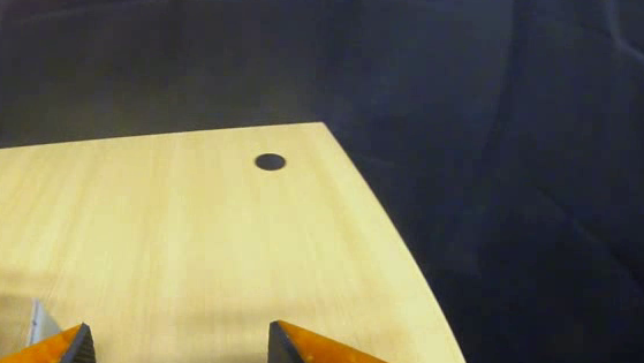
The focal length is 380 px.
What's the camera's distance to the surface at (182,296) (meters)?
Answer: 0.378m
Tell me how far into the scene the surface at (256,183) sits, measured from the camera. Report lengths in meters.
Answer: 0.579m
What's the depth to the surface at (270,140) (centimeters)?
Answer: 70.1cm
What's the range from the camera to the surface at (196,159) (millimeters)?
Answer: 617mm
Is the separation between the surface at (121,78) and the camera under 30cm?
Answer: no
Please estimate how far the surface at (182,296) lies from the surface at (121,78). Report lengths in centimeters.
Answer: 44.4cm
